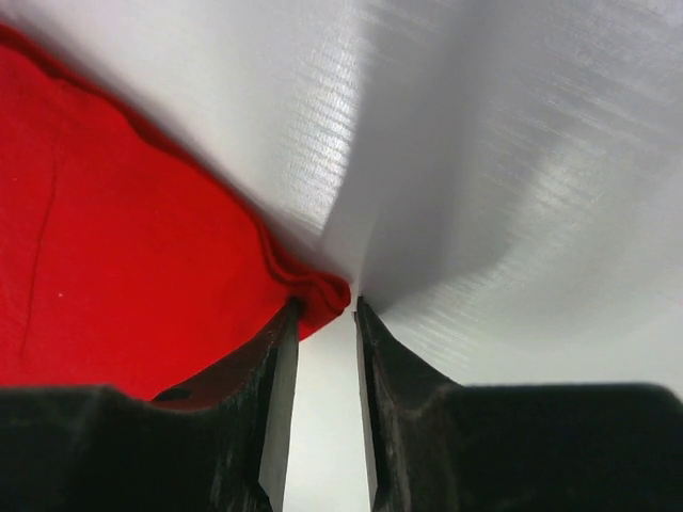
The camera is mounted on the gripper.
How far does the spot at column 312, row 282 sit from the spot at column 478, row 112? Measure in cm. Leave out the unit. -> 7.5
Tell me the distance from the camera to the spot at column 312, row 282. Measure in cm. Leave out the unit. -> 14.2
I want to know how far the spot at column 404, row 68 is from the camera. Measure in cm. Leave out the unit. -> 9.2
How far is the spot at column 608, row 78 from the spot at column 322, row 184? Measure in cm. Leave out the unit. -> 7.0
